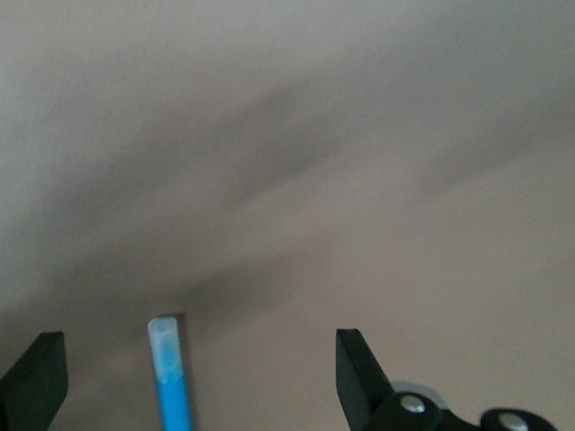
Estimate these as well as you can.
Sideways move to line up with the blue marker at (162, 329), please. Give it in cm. left: 2.7 centimetres
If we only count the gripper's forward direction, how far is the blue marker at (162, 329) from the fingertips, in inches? 3.5 inches
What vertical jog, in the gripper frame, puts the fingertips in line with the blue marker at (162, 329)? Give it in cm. down: 3.9 centimetres
